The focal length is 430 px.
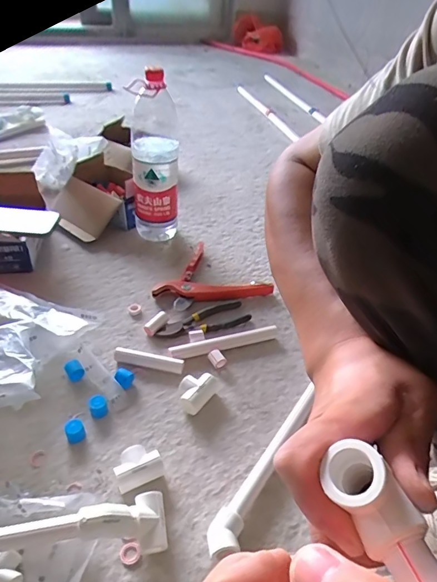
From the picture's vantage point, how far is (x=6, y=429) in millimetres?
550

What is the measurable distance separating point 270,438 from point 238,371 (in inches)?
4.80

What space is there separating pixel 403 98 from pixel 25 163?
1.160 metres

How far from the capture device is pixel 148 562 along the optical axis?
1.440 feet

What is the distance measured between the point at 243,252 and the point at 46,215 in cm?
39.6

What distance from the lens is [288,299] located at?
1.157 feet

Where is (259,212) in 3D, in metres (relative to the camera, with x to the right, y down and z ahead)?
(0.098, -0.188, 1.022)

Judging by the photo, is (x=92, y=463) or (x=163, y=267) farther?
(x=163, y=267)

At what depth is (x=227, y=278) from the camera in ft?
2.658

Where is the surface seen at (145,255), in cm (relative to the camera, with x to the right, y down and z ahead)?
(-14.7, -7.1, 86.0)

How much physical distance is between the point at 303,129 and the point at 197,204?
728 millimetres

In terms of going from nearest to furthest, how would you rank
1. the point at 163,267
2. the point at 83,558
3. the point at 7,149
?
the point at 83,558 < the point at 163,267 < the point at 7,149

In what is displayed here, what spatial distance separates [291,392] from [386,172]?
1.514 feet

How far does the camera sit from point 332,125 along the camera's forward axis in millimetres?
370

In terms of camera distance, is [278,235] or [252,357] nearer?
[278,235]

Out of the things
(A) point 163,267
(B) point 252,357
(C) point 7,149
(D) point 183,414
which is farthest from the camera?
(C) point 7,149

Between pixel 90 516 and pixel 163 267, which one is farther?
pixel 163 267

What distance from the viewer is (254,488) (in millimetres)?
482

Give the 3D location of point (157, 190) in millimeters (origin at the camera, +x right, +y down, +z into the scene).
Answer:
(-118, -195, 823)

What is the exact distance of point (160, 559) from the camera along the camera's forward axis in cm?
44.2

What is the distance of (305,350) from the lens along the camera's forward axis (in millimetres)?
322

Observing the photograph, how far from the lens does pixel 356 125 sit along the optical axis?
0.227m

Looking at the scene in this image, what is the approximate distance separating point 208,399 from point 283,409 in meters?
0.105
